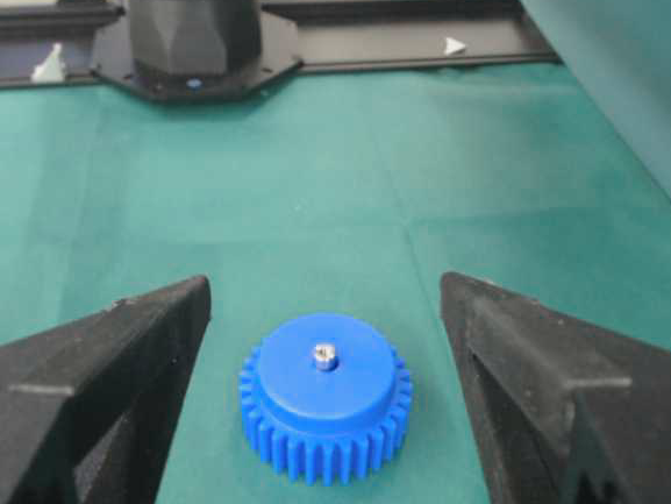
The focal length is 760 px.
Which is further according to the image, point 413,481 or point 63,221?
point 63,221

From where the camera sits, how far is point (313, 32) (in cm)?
85.7

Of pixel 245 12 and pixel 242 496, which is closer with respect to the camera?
pixel 242 496

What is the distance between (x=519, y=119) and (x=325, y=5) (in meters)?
0.303

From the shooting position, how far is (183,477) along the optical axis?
38.8 centimetres

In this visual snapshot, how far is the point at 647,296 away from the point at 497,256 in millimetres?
104

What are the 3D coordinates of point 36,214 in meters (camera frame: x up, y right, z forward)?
(0.028, -0.228, 0.576)

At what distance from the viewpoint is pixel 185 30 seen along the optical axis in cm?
72.3

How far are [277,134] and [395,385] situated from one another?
0.336 m

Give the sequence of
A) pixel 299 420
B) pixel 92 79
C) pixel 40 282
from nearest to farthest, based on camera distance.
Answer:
pixel 299 420, pixel 40 282, pixel 92 79

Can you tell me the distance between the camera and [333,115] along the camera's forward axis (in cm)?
70.3

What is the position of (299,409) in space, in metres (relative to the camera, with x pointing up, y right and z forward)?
(-0.077, -0.018, 0.371)

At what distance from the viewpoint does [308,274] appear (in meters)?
0.519

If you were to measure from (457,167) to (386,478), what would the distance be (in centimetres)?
32.1

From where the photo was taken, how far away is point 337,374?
15.34 inches

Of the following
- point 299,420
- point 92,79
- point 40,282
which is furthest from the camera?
point 92,79

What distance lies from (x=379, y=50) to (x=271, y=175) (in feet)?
0.892

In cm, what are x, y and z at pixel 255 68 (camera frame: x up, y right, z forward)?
(18.3, -8.0, 75.4)

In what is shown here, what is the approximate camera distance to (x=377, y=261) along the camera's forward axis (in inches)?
20.98

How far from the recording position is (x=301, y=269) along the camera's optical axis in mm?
523

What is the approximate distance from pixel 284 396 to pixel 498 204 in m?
0.292

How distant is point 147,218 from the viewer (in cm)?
57.3

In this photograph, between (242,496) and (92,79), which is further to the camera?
(92,79)
